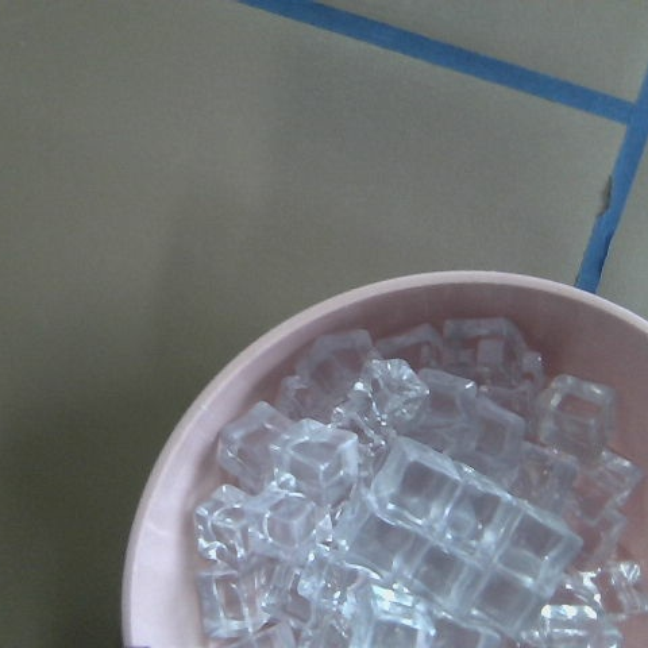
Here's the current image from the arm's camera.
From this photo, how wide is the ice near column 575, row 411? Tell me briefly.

The real-world width of the ice near column 575, row 411 is close to 1 inch.

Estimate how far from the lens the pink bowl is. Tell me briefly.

Relative to the camera, the pink bowl sits at a depth of 8 inches.

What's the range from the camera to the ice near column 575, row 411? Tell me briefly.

From the lens, the ice near column 575, row 411 is about 9 inches away.

